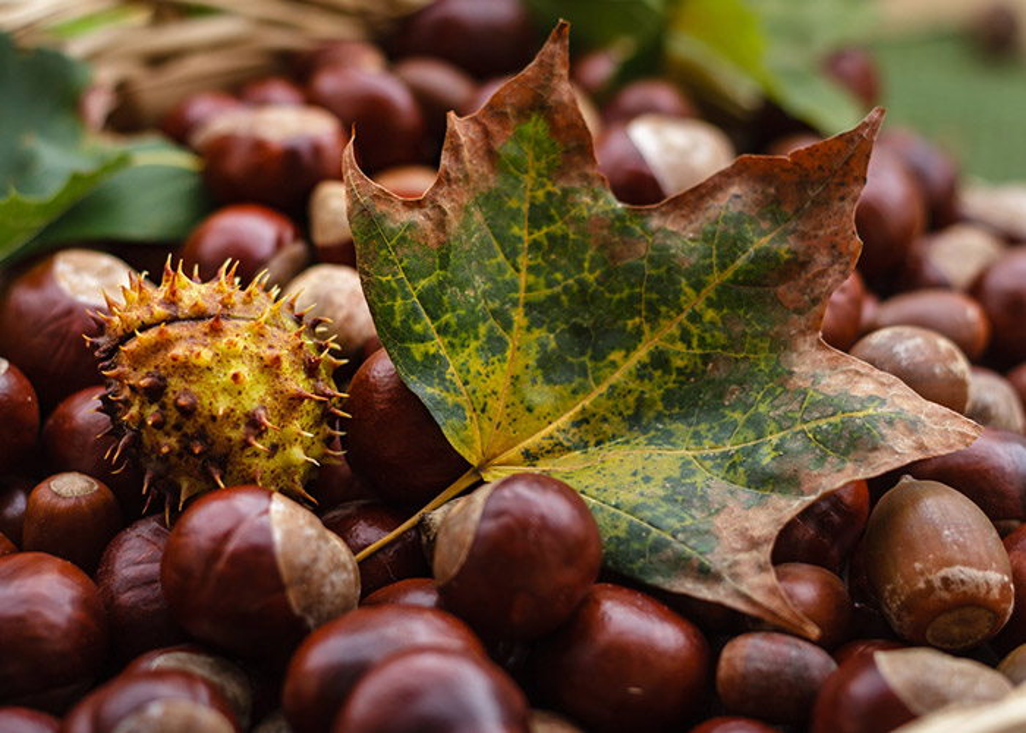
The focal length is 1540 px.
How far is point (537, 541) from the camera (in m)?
0.230
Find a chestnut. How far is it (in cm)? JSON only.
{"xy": [255, 572], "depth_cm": 23.0}
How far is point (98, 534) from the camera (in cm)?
26.1
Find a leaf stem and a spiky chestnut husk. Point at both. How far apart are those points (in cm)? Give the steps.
Leaf stem: at (416, 518), depth ~ 26.1 cm
Spiky chestnut husk: at (216, 384), depth ~ 24.7 cm
Offset in the image plane ~ 3.9 cm
Depth offset = 26.1 - 24.7 = 1.4 cm
Total distance = sqrt(offset in the image plane**2 + depth offset**2) = sqrt(3.9**2 + 1.4**2) = 4.1 cm
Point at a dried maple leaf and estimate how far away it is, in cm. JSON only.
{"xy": [639, 334], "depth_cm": 26.2}
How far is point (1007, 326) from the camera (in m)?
0.337
